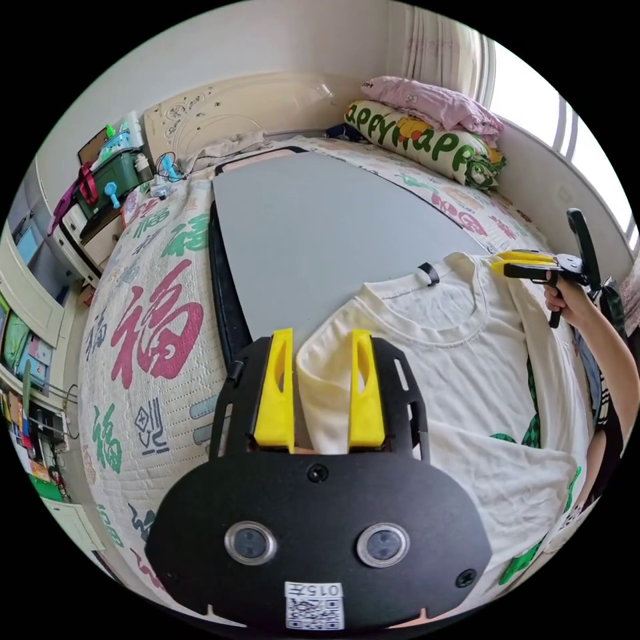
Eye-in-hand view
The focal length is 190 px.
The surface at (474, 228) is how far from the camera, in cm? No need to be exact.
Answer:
41 cm
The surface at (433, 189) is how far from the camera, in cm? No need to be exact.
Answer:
55 cm
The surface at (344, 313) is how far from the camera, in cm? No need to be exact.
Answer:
24 cm
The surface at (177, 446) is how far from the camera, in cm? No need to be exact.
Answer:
17 cm
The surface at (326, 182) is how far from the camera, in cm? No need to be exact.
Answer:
46 cm
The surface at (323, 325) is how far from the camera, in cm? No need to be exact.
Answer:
23 cm
